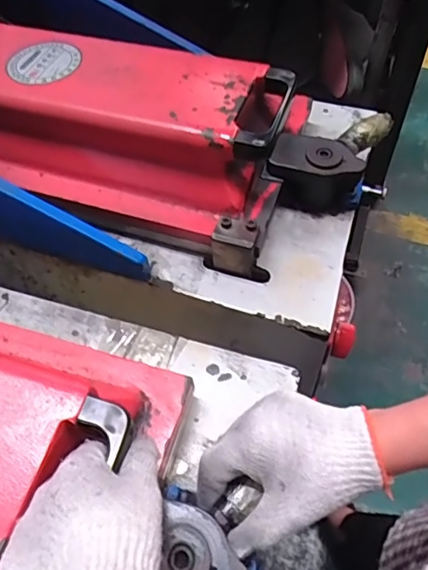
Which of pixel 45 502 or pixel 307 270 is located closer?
pixel 45 502

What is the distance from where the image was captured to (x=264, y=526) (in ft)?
1.365

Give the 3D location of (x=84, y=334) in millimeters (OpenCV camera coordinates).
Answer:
(-143, 52, 593)

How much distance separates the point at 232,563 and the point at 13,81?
575 millimetres

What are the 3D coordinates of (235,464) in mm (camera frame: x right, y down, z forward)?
(15, 132, 422)

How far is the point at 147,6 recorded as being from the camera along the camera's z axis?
1174mm

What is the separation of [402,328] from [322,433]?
121.9 centimetres

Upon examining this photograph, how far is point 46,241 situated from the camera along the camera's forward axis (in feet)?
2.047

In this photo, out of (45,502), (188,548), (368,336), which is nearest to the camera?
(45,502)

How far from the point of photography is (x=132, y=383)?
512 millimetres

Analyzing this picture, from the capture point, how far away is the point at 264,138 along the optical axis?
1.893 ft

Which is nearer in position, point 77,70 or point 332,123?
point 77,70

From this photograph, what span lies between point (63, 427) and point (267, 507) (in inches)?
6.34

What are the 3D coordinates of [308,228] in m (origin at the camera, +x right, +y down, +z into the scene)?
(0.119, -0.072, 0.668)

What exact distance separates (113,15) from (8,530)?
721 mm

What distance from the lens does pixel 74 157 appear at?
2.141ft

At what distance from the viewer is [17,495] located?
0.375 m

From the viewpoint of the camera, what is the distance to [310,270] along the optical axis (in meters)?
0.627

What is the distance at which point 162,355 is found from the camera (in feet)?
1.904

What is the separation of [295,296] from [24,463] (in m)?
0.338

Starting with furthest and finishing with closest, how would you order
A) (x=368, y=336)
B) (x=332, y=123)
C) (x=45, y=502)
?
(x=368, y=336) → (x=332, y=123) → (x=45, y=502)

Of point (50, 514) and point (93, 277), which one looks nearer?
point (50, 514)

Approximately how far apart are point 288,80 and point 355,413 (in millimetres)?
413
